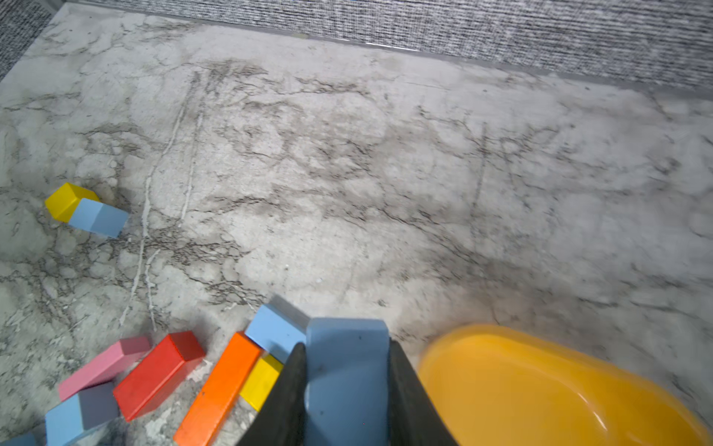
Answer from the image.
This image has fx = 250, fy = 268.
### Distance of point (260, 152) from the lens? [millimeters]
306 mm

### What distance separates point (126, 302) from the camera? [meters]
0.27 m

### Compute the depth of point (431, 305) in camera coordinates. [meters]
0.23 m

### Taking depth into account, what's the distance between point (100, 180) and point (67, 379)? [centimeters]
22 cm

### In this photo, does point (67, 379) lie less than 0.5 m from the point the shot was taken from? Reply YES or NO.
YES

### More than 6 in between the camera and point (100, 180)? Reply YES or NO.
YES

